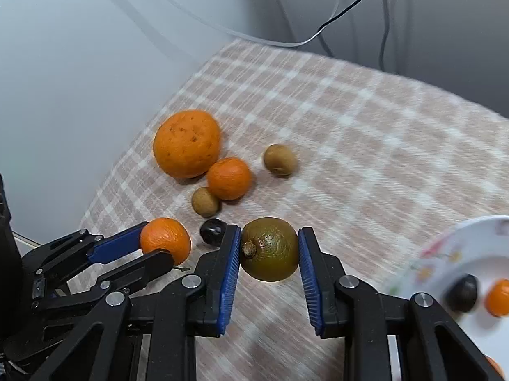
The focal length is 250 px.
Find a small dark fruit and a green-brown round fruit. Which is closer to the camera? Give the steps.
Small dark fruit: at (212, 232), depth ~ 20.2 cm
Green-brown round fruit: at (269, 254), depth ~ 11.4 cm
Comparison: 11.4 < 20.2
Closer: green-brown round fruit
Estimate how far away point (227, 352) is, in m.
0.16
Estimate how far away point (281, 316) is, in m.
0.16
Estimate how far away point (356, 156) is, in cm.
20.9
